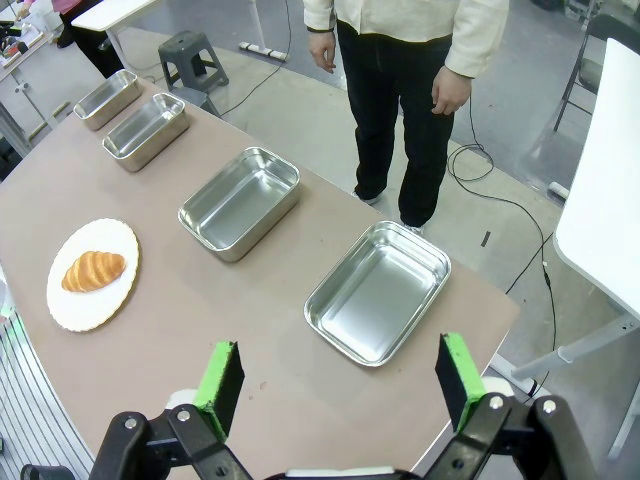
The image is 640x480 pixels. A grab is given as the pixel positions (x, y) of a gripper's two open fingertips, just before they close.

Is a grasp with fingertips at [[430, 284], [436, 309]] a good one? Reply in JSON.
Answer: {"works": false, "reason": "off_balance"}

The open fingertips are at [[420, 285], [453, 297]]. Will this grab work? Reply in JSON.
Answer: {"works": true}

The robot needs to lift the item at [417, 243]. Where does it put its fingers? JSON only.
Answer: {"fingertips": [[420, 295], [446, 298]]}

